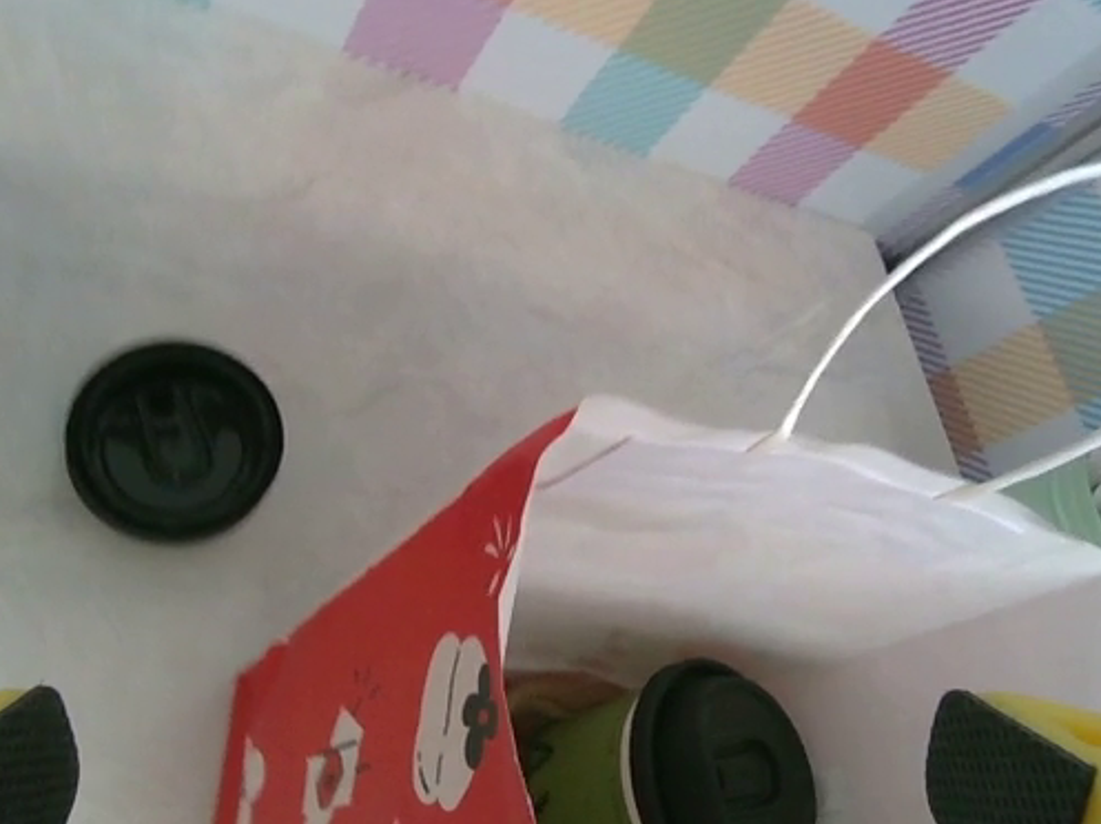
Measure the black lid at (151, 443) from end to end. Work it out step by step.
Physical span: about 8.9 cm
Endpoints: (65, 443), (282, 443)
Span in pixels = 282 - 65 = 217 px
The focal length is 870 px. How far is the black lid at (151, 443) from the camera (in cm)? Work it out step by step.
Distance from the camera = focal length * physical span / span in pixels = 870 * 8.9 / 217 = 35.7 cm
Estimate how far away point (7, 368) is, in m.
0.386
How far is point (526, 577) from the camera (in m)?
0.300
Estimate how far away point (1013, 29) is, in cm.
64.3
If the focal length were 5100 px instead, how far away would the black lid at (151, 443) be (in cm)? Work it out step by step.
Distance from the camera = focal length * physical span / span in pixels = 5100 * 8.9 / 217 = 209.2 cm
